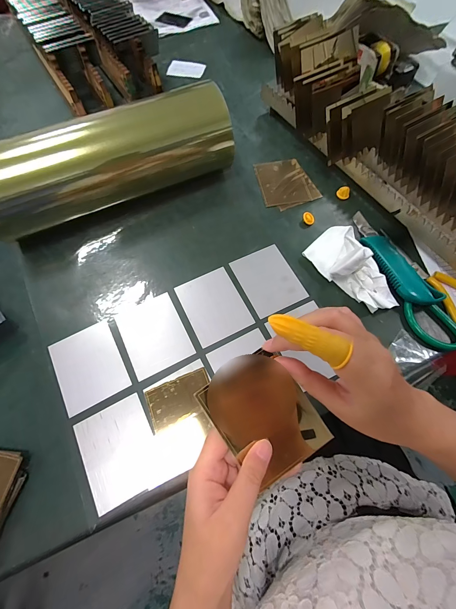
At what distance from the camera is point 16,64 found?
1.990ft

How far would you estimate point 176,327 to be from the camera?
1.217 ft

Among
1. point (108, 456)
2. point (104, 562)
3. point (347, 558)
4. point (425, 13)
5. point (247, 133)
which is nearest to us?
point (347, 558)

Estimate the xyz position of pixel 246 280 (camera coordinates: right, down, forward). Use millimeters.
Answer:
(27, -35, 397)

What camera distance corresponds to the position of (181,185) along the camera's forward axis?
1.560 ft

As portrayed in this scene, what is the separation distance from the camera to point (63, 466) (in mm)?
303

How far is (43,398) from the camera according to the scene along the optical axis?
33.2 cm

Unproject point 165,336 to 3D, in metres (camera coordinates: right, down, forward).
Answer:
(-0.084, 0.043, 0.366)

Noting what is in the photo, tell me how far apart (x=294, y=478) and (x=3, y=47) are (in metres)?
1.063

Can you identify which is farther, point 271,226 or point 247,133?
point 247,133

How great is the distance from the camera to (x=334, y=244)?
15.73 inches

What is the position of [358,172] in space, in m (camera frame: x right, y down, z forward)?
(0.207, -0.209, 0.430)

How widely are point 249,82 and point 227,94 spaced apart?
6.2cm

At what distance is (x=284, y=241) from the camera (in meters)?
0.422

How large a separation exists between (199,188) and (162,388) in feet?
1.094

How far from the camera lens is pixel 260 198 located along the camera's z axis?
0.453 m

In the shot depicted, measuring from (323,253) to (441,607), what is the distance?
1.156 ft

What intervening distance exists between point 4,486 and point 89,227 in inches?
13.87

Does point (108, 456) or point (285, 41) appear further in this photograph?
point (285, 41)

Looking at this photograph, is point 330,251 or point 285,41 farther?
point 285,41

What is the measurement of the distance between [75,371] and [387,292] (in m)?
0.429

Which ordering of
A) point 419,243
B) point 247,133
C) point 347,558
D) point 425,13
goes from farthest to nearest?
point 425,13, point 247,133, point 419,243, point 347,558

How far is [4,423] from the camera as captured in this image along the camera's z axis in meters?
0.324
